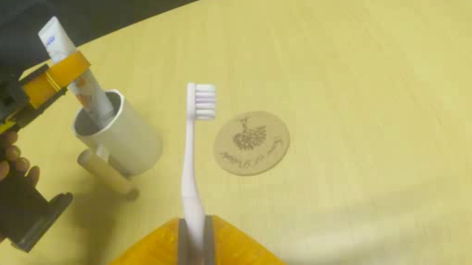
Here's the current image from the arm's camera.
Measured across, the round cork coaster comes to 9.4 cm.
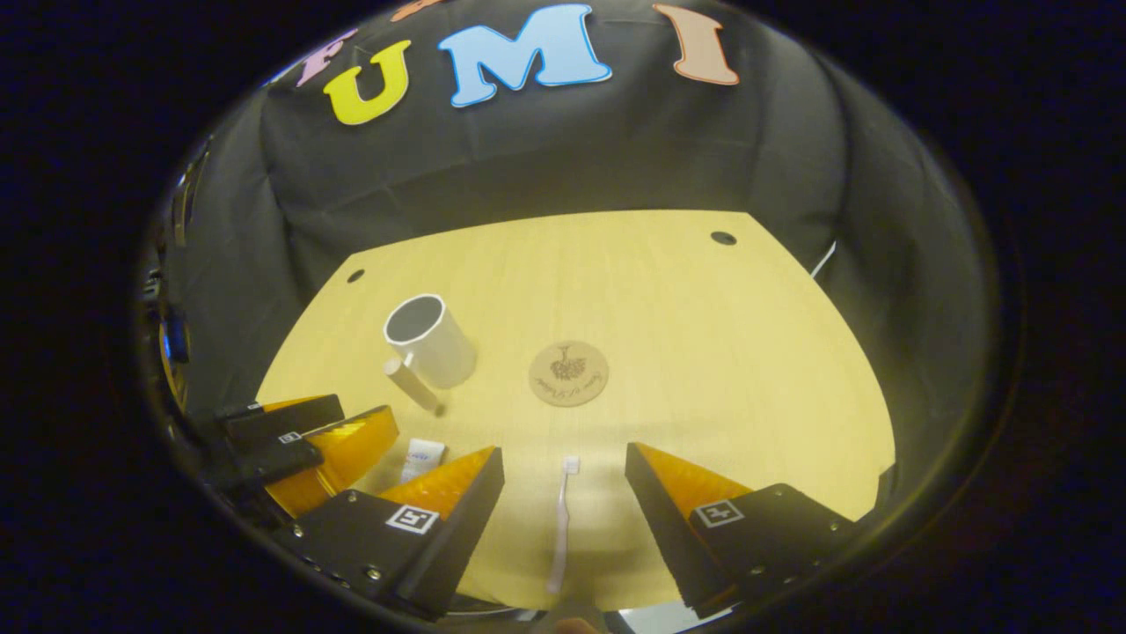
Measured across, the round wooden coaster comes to 9.7 cm.
